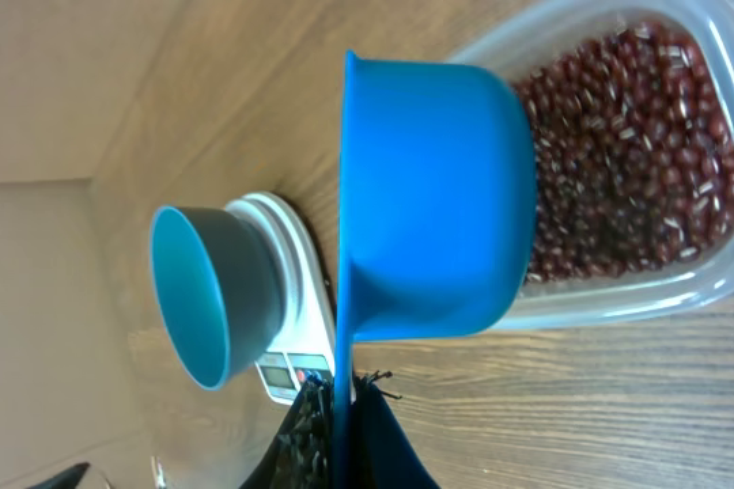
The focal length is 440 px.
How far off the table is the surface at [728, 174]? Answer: 50 mm
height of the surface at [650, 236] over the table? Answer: 49 mm
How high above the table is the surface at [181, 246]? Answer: 76 mm
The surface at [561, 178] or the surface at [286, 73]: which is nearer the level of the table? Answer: the surface at [286, 73]
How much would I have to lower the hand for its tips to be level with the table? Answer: 181 mm
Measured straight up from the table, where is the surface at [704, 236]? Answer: 51 mm
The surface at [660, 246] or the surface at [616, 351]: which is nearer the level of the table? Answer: the surface at [616, 351]
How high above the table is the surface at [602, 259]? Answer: 48 mm
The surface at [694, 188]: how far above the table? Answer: 50 mm
